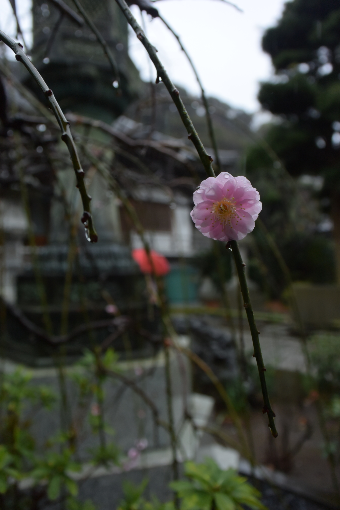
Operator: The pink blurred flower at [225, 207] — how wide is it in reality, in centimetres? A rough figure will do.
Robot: 3 centimetres wide.
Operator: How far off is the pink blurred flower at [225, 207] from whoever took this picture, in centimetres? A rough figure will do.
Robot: The depth is 19 centimetres.
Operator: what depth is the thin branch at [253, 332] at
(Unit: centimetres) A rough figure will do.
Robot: It's 17 centimetres away.
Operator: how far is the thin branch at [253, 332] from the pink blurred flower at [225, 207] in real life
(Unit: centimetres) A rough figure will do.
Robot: approx 5 centimetres
